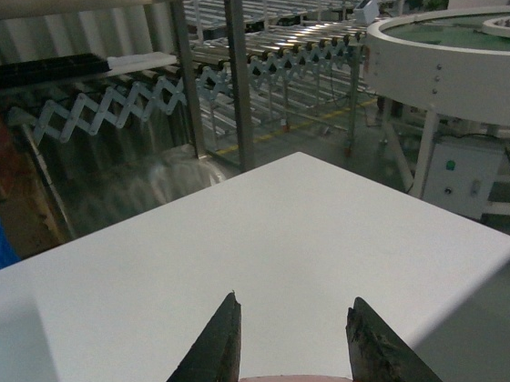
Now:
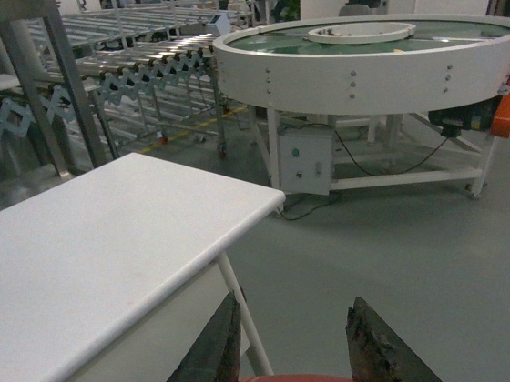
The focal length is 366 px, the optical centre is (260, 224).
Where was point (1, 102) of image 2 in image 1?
[156, 79]
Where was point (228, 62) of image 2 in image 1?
[385, 53]
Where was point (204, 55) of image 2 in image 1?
[350, 44]
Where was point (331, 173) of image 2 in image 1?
[489, 194]
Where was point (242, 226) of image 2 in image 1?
[473, 281]
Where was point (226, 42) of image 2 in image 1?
[381, 30]
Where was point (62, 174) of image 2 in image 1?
[200, 156]
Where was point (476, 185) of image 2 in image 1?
out of view
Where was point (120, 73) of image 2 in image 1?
[265, 57]
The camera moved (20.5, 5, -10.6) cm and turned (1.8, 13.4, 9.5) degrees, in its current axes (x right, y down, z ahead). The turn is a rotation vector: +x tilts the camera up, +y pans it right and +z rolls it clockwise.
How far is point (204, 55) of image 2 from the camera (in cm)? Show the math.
In image 1: (350, 44)
Lens distortion: small
Without the rotation = (350, 44) rotated by (-1.8, -13.4, -9.5) degrees = (234, 56)
Disparity in x = 234 − 204 = 30 px
Pixels from centre = 234 − 260 = -26 px
Depth = (focal length × move right − pixels from centre × move ahead) ÷ disparity = (366 × 20.5 − (-26) × (-10.6)) ÷ 30 = (7503 − 275.6) ÷ 30 = 7227.4 ÷ 30 = 240.9 cm
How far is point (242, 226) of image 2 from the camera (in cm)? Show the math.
In image 1: (473, 281)
Lens distortion: small
Without the rotation = (473, 281) rotated by (-1.8, -13.4, -9.5) degrees = (378, 261)
Disparity in x = 378 − 242 = 136 px
Pixels from centre = 378 − 260 = 118 px
Depth = (focal length × move right − pixels from centre × move ahead) ÷ disparity = (366 × 20.5 − 118 × (-10.6)) ÷ 136 = (7503 − (-1250.8)) ÷ 136 = 8753.8 ÷ 136 = 64.4 cm
